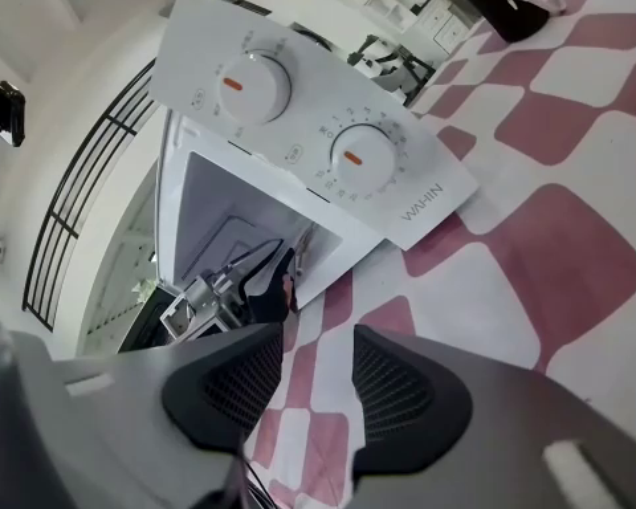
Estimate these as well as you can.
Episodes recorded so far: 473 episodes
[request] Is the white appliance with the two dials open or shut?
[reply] The white appliance is open.
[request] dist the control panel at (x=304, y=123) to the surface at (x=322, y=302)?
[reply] About 23.5 centimetres.
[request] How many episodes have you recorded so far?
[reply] 473 episodes
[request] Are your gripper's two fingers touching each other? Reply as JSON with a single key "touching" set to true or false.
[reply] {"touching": false}
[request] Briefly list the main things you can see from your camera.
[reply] White appliance with two dials, checkered tablecloth, black gripper fingers, another robot gripper, black railing
